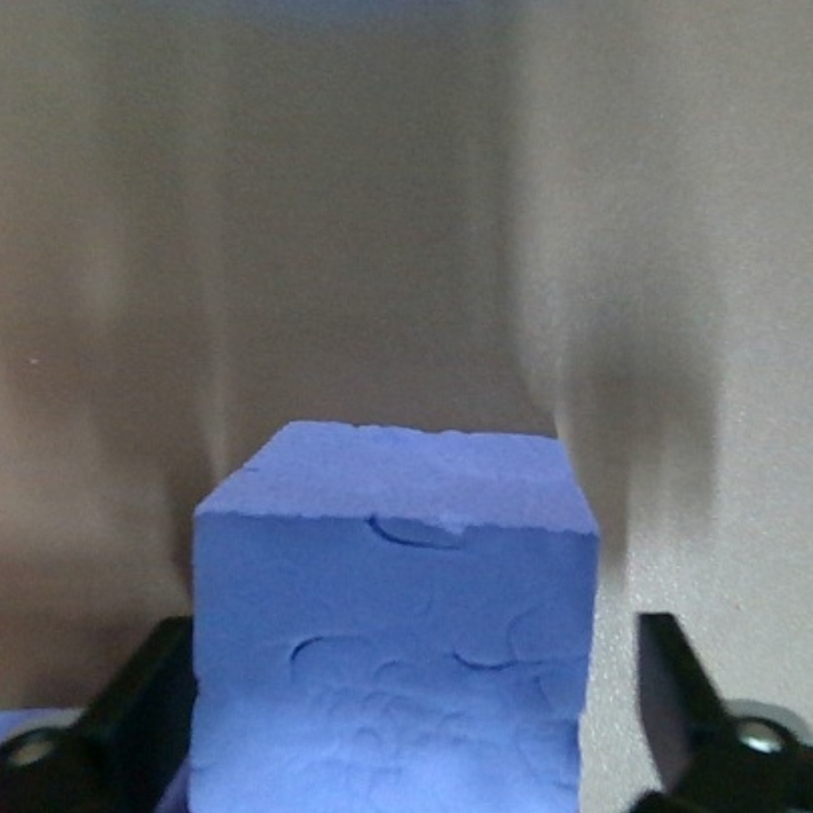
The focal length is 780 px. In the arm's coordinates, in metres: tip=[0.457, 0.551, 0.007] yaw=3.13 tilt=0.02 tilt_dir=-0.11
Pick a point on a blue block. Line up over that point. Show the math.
Blue block: at (398, 623)
Spot straight below the gripper: (421, 627)
Gap right in the picture ≈ 0.001 m
Gap up in the picture ≈ 0.023 m
Picture right, in the arm's axes = (cos(yaw), sin(yaw)) = (cos(3.13), sin(3.13)) = (-1.000, 0.012)
Picture up, in the arm's axes = (-sin(yaw), cos(yaw)) = (-0.012, -1.000)
Move = gap right × picture right + gap up × picture up = 0.001 × (-1.000, 0.012) + 0.023 × (-0.012, -1.000) = (-0.001, -0.023) m
Goal = tip + move = (0.457, 0.551) + (-0.001, -0.023) = (0.456, 0.528) m
Distance to move = √((-0.001)² + (-0.023)²) = 0.023 m
Lined up before the move (within 0.02 m)? 0.023 ≥ 0.02, so no
